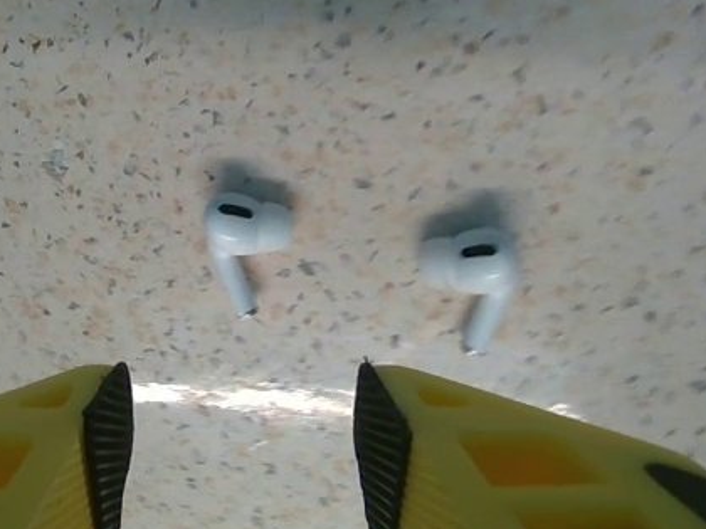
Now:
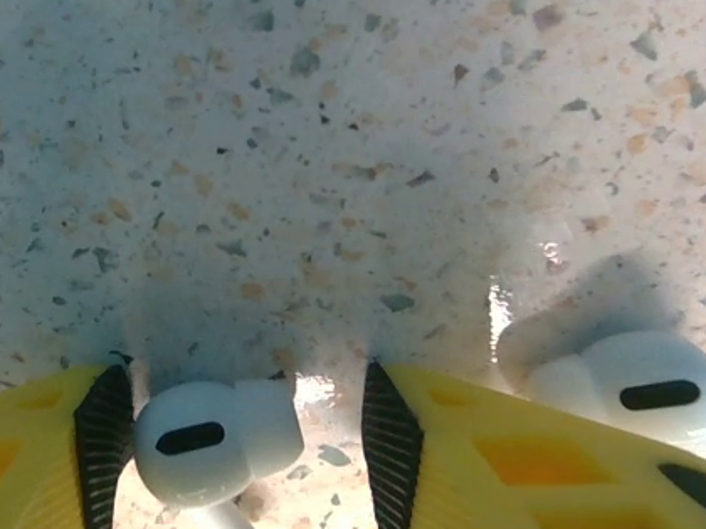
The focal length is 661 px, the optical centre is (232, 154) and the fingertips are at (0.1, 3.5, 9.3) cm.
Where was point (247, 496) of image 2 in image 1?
[253, 266]
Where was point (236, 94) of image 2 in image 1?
[305, 48]
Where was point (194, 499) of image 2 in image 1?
[224, 242]
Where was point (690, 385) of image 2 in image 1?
[494, 247]
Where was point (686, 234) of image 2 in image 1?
[527, 185]
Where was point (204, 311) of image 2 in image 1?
[258, 160]
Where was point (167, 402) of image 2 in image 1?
[225, 195]
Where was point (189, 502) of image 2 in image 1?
[223, 246]
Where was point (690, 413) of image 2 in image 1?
[490, 262]
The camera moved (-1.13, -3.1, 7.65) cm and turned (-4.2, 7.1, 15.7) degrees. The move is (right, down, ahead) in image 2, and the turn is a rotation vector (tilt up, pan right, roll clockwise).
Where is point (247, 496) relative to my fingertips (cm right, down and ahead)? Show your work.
Same point in image 1: (253, 266)
Lens distortion: small
Without the rotation = (253, 266) rotated by (4.2, -7.1, -15.7) degrees = (195, 219)
Shift in y = 219 - 496 = -277 px
Pixels from centre = 219 - 154 = 65 px
Depth = (focal length * move down - pixels from centre * move ahead) / shift = (661 * (-3.1) - 65 * 7.65) / (-277) = (-2049.1 - 497.25) / (-277) = -2546.35 / (-277) = 9.2 cm
Right of the camera = (x - centre x) * depth / focal length = (247 - 232) * 9.2 / 661 = 0.2 cm
Down from the camera = (y - centre y) * depth / focal length = (496 - 154) * 9.2 / 661 = 4.8 cm
From the fingertips = (right, down, depth) - fingertips = (0.2, 4.8, 9.2) - (0.1, 3.5, 9.3) = (0.1, 1.3, -0.1) cm
Between the fingers? maybe
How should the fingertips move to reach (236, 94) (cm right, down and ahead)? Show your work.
Same point in image 1: (305, 48)
Lens distortion: small
Without the rotation = (305, 48) rotated by (4.2, -7.1, -15.7) degrees = (186, -6)
Shift in y = -6 - 94 = -100 px
Pixels from centre = -6 - 154 = -160 px
Depth = (focal length * move down - pixels from centre * move ahead) / shift = (661 * (-3.1) - (-160) * 7.65) / (-100) = (-2049.1 - (-1224)) / (-100) = -825.1 / (-100) = 8.3 cm
Right of the camera = (x - centre x) * depth / focal length = (236 - 232) * 8.3 / 661 = 0.1 cm
Down from the camera = (y - centre y) * depth / focal length = (94 - 154) * 8.3 / 661 = -0.8 cm
From the fingertips = (right, down, depth) - fingertips = (0.1, -0.8, 8.3) - (0.1, 3.5, 9.3) = (0.0, -4.3, -1.0) cm
Between the fingers? no
